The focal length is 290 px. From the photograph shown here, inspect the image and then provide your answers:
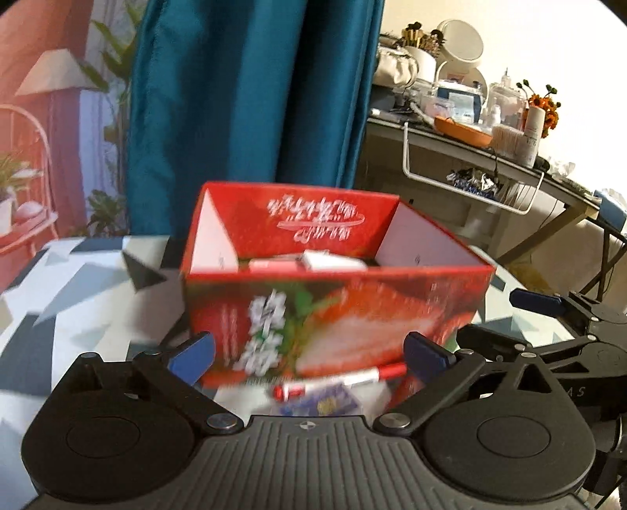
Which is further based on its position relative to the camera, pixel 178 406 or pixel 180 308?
pixel 180 308

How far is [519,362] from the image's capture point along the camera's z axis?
0.252ft

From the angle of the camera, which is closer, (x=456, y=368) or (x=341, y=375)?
(x=456, y=368)

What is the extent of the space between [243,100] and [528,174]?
2.025ft

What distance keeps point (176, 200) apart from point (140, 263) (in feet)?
0.425

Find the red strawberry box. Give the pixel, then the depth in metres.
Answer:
(333, 314), 0.230 metres

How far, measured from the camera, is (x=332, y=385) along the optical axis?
0.799 feet

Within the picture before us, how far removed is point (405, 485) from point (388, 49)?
747 mm

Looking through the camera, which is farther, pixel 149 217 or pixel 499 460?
pixel 149 217

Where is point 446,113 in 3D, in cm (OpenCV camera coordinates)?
(37.1, -40.6, 65.0)

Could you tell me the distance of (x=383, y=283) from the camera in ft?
0.747

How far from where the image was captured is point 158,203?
45.3 cm

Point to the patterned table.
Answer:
[78, 298]

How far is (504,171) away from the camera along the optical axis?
538 mm

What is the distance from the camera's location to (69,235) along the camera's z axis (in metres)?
0.672

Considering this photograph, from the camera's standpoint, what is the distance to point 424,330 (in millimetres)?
277

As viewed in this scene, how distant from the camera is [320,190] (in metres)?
0.408

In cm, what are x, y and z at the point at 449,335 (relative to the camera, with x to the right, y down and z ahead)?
(16.0, 8.2, 29.9)

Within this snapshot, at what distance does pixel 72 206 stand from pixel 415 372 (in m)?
0.953
